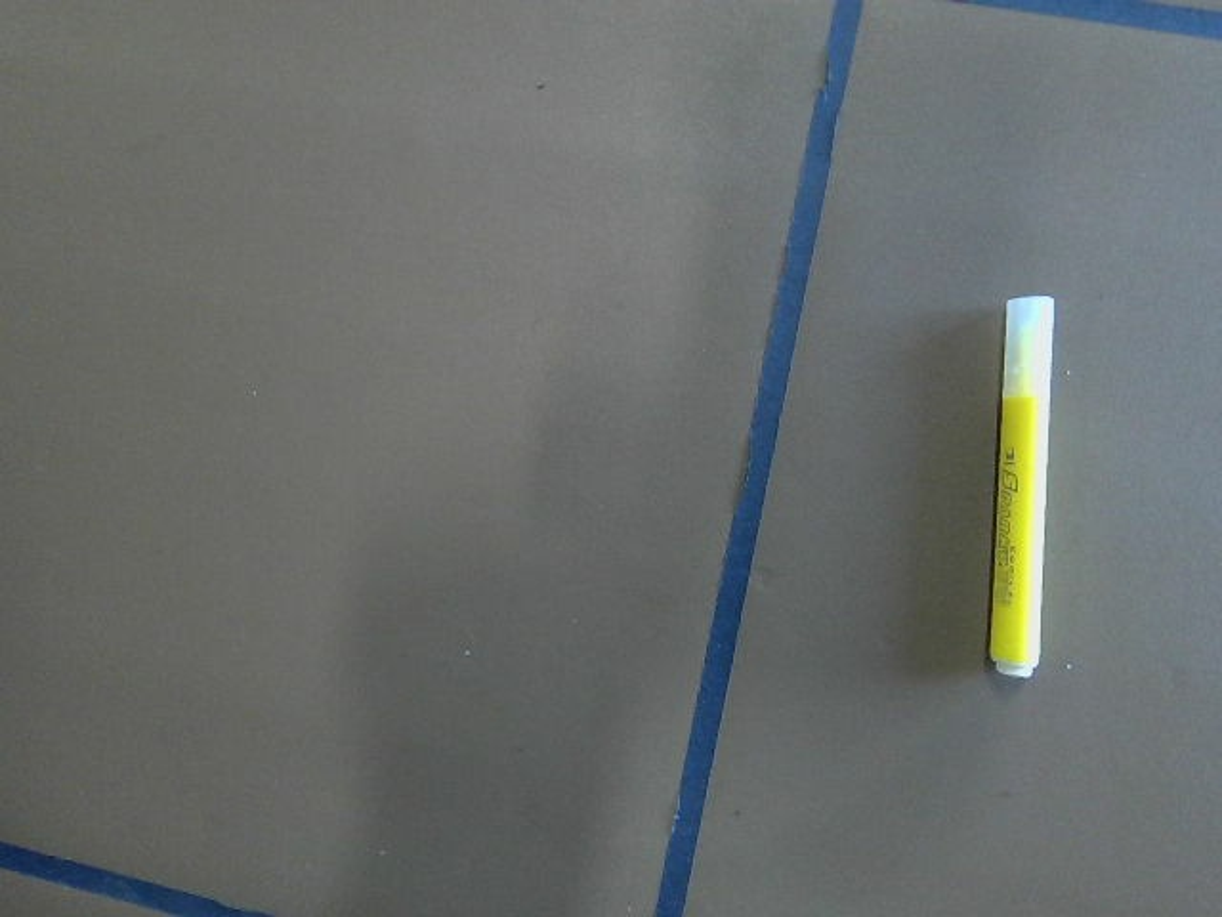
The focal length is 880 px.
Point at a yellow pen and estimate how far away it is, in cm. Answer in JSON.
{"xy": [1028, 316], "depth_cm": 31.4}
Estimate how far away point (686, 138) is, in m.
0.34
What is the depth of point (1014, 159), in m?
0.33
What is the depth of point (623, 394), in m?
0.34
